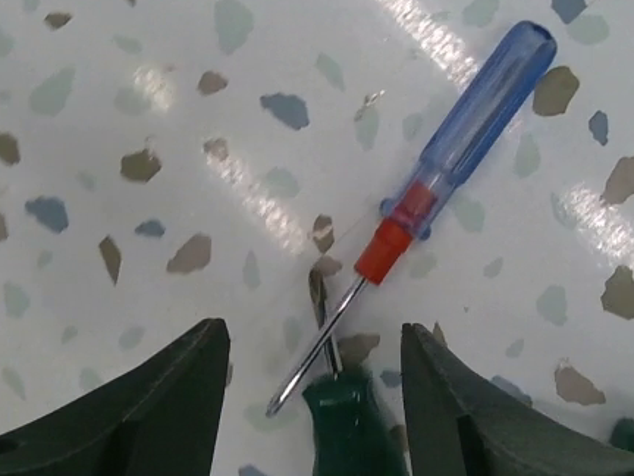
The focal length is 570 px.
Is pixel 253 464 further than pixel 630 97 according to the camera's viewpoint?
Yes

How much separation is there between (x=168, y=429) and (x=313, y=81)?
0.489 feet

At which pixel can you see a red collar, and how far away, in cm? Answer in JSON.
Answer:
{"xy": [385, 250], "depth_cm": 19.6}

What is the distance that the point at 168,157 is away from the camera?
221 millimetres

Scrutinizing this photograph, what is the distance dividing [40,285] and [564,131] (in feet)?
0.69

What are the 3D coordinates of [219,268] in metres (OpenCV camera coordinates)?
(-0.037, 0.012, 0.222)

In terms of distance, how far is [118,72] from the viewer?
0.22 m

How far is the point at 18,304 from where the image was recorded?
0.23 metres

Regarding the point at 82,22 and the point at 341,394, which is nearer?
the point at 341,394

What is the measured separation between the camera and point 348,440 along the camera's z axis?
19.7 centimetres

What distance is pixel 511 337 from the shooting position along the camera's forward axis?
0.21 metres

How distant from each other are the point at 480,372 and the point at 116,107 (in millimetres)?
171

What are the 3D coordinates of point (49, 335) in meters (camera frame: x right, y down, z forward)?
(-0.107, 0.039, 0.233)

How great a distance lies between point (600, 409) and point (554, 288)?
49 millimetres

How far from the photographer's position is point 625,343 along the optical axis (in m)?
0.20

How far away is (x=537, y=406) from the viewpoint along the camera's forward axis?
0.690 ft

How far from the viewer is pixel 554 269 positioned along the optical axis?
0.674 feet

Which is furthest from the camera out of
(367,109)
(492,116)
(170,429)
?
(367,109)

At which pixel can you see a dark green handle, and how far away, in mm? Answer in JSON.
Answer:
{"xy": [358, 464], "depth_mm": 194}
